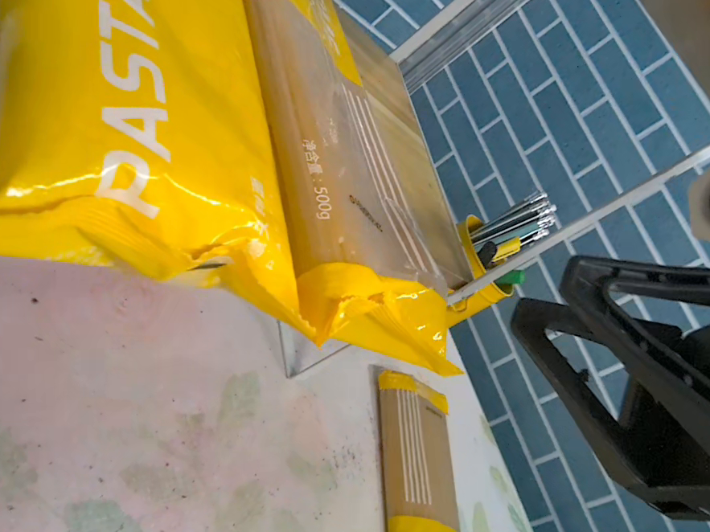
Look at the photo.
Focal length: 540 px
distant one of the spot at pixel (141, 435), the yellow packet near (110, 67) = the spot at pixel (141, 435)
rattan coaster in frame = no
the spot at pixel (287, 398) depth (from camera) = 413mm
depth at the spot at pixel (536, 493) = 691mm
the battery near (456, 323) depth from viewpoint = not in the image
